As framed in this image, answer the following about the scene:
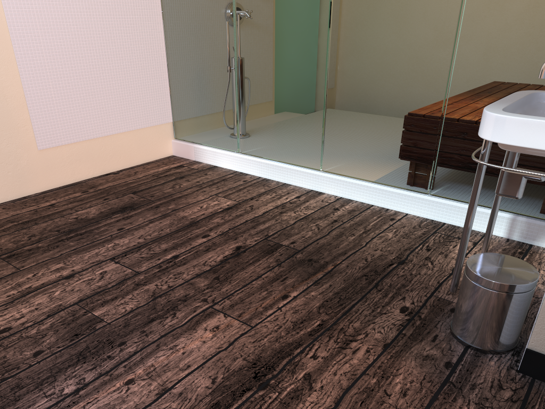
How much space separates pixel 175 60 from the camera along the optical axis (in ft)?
11.1

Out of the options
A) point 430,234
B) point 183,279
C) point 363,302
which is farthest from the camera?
point 430,234

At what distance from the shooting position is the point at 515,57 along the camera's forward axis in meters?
2.09

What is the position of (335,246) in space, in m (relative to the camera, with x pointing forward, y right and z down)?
(2.28, 0.30, 0.11)

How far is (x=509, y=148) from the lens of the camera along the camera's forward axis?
1477mm

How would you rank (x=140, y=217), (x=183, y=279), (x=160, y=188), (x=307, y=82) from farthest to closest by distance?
(x=160, y=188) > (x=307, y=82) > (x=140, y=217) > (x=183, y=279)

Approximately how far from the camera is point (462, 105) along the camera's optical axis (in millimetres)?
2293

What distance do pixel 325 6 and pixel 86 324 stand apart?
201 cm

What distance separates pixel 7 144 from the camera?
2.71 metres

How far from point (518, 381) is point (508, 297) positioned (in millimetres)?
263

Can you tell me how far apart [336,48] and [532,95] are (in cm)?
113

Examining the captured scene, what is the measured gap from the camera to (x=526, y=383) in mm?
1455

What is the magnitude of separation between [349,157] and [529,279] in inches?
58.2

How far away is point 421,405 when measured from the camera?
138 centimetres

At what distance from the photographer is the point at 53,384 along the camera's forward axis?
56.8 inches

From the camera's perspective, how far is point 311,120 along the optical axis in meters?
2.85

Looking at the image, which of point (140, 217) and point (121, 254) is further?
point (140, 217)

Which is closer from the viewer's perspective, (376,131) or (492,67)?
(492,67)

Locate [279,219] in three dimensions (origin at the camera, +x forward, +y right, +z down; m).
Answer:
(2.58, 0.04, -0.02)

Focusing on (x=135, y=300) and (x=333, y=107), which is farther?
(x=333, y=107)

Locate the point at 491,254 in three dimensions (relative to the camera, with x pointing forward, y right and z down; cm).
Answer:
(161, 75, 11)

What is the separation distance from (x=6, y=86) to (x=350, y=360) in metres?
2.38

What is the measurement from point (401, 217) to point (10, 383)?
1.98 metres
